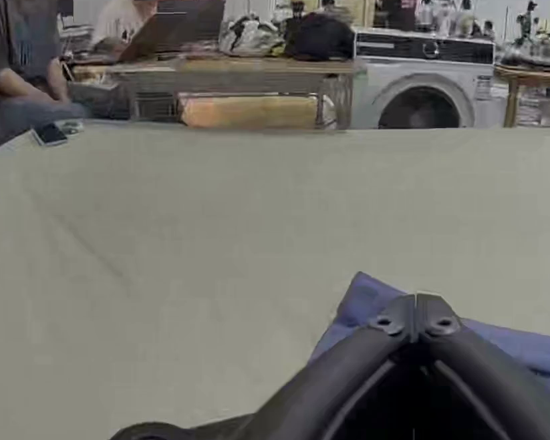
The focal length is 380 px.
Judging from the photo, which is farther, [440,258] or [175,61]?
[175,61]

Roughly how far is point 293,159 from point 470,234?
457mm

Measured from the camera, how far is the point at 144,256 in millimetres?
541

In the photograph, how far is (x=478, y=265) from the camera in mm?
477

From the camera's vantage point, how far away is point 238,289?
1.576ft

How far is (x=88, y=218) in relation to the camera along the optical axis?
62.7cm

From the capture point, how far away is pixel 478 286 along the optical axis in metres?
0.44

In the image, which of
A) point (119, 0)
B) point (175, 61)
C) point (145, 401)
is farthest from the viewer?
point (119, 0)

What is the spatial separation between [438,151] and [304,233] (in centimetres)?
53.2

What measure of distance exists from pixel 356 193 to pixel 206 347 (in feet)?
1.40

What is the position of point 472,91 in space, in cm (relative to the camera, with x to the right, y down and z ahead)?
(77.2, -50.3, 130.3)

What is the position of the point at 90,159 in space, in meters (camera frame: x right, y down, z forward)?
(-0.449, -0.117, 0.868)

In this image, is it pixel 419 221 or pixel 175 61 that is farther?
pixel 175 61

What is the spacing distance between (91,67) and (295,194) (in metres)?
0.91

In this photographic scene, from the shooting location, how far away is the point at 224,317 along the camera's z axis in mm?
440

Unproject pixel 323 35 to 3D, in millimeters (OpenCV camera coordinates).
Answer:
(142, -639, 1215)

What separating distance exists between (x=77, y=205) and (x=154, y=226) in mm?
180

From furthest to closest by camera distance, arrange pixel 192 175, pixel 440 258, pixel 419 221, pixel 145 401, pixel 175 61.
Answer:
pixel 175 61
pixel 192 175
pixel 419 221
pixel 440 258
pixel 145 401

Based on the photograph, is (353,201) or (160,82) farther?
(160,82)

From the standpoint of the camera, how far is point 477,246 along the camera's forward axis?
1.696ft

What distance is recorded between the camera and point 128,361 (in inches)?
14.97

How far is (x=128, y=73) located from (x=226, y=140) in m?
0.44

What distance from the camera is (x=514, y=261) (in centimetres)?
47.2
